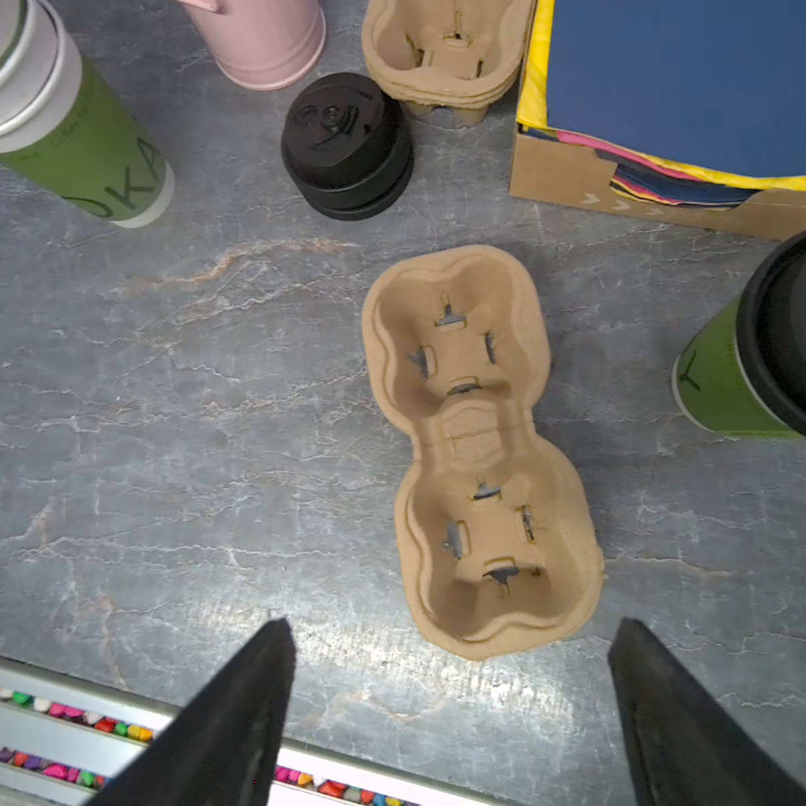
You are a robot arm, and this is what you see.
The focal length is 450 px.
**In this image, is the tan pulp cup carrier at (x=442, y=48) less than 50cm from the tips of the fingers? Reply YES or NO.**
YES.

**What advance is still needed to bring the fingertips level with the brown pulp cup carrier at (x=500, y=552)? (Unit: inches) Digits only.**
5.8

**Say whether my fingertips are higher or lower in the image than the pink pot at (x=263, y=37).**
Lower.

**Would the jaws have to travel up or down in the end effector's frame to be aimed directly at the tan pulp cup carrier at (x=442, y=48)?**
up

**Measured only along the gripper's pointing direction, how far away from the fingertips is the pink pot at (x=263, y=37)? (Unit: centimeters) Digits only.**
32.6

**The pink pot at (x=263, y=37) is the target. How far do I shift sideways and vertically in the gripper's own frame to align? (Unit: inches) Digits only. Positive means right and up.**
-5.0, 5.9

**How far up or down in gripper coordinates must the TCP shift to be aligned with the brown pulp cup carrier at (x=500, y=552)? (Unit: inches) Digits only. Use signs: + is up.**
-4.9

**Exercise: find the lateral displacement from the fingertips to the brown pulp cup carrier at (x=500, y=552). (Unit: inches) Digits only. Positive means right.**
1.3

